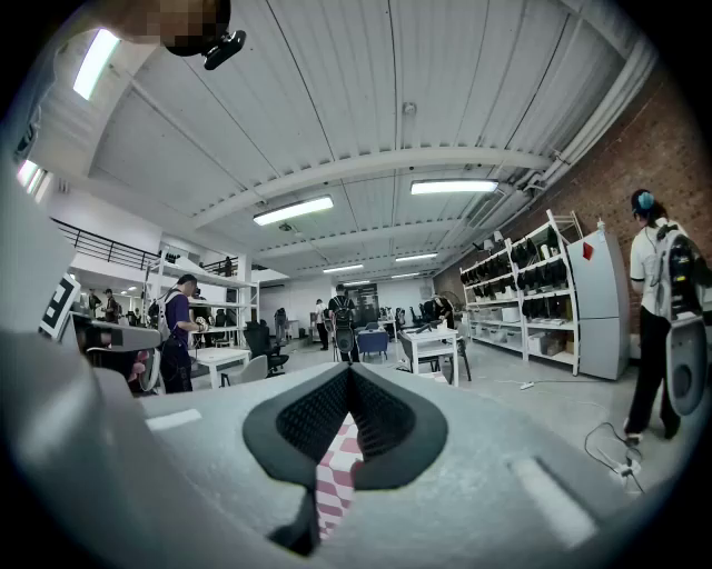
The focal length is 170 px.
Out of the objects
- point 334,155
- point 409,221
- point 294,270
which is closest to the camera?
point 334,155

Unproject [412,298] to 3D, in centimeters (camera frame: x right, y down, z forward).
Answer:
(190.3, 61.3, 517.0)

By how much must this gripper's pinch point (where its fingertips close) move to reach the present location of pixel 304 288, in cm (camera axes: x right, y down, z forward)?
(-148.2, 22.4, 488.4)

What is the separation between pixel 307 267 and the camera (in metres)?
4.864

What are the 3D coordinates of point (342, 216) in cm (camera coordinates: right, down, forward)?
(-20.3, -119.1, 302.3)

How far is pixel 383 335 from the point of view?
3586 mm

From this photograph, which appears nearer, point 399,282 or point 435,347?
point 435,347

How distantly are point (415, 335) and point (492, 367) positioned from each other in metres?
1.521

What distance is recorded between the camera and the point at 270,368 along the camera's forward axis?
2465 mm

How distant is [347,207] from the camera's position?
2763 millimetres

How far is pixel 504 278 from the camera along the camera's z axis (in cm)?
246.0

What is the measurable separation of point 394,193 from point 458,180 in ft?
3.394

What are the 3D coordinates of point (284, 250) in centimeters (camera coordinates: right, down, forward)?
(-167.7, -70.4, 388.3)

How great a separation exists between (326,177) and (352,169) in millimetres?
318

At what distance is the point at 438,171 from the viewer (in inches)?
77.60

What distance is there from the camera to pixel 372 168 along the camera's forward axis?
5.658 ft

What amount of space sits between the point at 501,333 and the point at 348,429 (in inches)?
142.00

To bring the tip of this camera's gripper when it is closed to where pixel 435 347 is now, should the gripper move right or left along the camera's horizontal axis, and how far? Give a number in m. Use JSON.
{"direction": "right", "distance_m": 1.114}

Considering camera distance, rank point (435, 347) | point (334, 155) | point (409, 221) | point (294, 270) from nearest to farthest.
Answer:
point (334, 155), point (435, 347), point (409, 221), point (294, 270)

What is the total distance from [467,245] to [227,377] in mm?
5980

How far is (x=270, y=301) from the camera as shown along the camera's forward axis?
16.719 ft

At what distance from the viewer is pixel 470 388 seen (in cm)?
167.1

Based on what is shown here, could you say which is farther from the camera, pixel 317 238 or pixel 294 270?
pixel 294 270

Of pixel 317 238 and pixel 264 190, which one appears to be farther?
pixel 317 238

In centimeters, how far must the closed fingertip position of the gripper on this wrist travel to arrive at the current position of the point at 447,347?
232.7

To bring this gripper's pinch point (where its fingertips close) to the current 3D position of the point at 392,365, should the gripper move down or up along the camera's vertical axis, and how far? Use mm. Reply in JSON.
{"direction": "down", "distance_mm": 1669}

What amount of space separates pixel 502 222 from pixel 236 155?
190.37 inches
